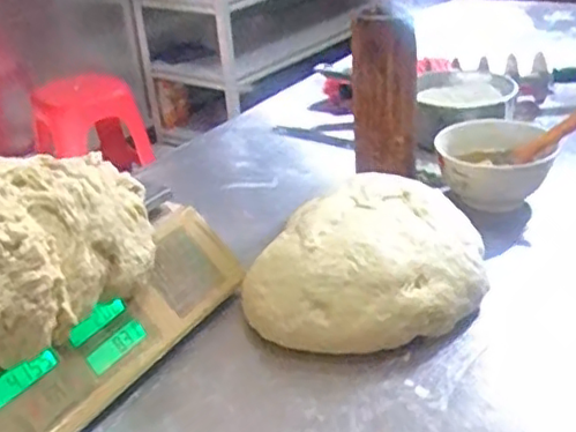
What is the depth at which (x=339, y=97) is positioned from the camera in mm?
1270

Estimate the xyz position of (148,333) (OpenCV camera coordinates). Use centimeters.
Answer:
(-13.4, 11.2, 68.9)

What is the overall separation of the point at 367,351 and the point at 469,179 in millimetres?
309

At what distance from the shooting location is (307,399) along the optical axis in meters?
0.639

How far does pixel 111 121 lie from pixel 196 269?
2142 millimetres

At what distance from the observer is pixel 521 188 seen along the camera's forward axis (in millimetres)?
904

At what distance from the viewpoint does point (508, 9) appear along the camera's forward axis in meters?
1.775

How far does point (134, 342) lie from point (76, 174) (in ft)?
0.556

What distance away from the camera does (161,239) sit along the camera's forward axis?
2.452ft

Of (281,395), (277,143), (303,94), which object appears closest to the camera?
(281,395)

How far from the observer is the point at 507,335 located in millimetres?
703

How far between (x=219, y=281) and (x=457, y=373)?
0.261 meters

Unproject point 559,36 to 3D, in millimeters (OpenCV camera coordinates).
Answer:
(591, -391, 1569)

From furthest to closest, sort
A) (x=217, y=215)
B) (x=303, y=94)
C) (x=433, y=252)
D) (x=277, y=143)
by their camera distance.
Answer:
1. (x=303, y=94)
2. (x=277, y=143)
3. (x=217, y=215)
4. (x=433, y=252)

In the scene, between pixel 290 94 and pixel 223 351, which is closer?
pixel 223 351

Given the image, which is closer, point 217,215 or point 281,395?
point 281,395

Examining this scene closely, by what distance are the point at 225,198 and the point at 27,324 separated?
18.37 inches

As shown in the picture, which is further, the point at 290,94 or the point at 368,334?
the point at 290,94

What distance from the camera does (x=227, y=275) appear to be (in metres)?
0.768

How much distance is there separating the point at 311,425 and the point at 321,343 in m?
0.086

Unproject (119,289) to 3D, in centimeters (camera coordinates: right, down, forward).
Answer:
(-15.2, 6.6, 64.9)

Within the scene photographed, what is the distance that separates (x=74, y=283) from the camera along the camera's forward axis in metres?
0.613

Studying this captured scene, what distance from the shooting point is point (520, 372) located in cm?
65.4
